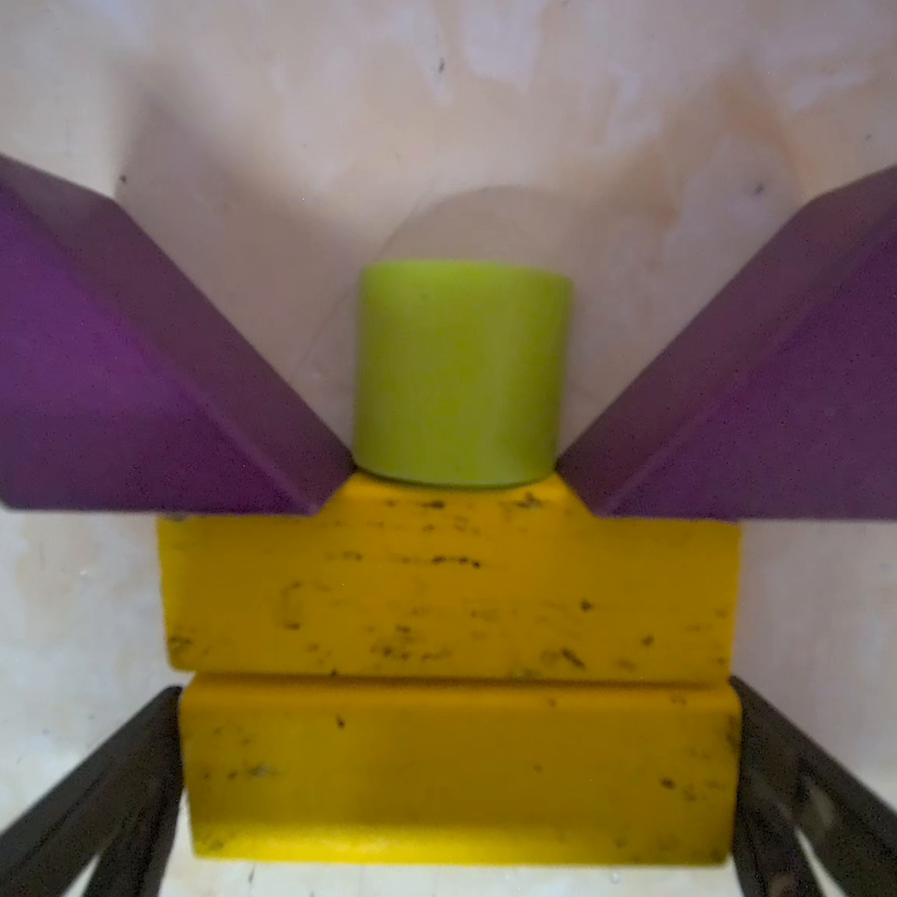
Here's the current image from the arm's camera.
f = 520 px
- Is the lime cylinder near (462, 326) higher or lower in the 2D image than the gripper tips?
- higher
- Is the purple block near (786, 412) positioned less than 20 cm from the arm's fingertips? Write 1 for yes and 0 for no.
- 1
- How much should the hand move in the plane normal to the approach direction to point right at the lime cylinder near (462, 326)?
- right 0.3 cm, up 6.8 cm
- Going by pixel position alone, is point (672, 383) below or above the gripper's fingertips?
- above
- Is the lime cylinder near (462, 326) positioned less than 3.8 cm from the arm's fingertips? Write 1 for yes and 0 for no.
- 0
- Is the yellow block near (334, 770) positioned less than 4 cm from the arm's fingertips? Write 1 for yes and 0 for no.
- 1
